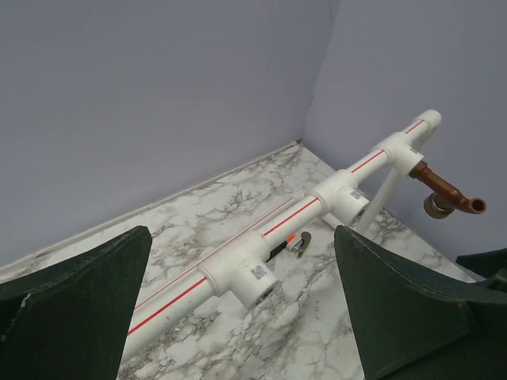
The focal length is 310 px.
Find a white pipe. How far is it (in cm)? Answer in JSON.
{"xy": [188, 293], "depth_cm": 24.7}
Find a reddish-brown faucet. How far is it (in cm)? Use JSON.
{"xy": [447, 199], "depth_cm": 40.3}
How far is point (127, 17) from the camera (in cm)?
48.7
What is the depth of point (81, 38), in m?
0.466
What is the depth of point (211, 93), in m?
0.707
